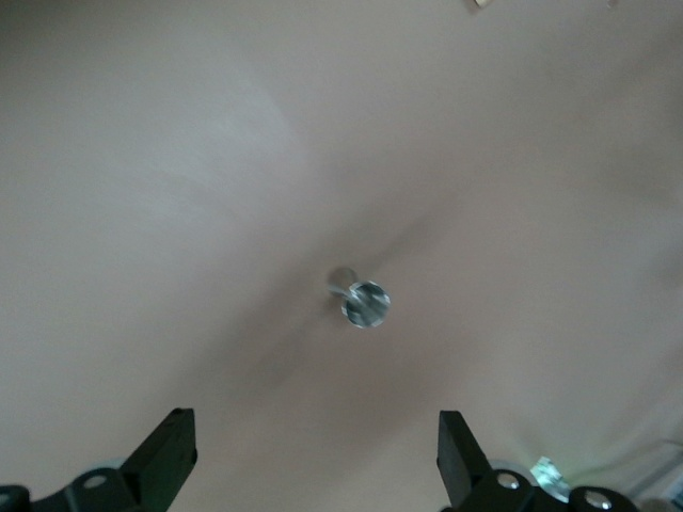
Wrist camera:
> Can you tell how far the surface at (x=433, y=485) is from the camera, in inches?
Somewhere near 24.0 inches.
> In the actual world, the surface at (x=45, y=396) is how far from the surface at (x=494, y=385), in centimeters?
~58.0 centimeters
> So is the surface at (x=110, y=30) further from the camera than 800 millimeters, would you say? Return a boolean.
False
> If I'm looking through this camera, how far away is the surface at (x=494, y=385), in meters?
The camera is 0.608 meters from the surface at (x=494, y=385).
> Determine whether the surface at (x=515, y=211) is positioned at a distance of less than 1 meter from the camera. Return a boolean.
True
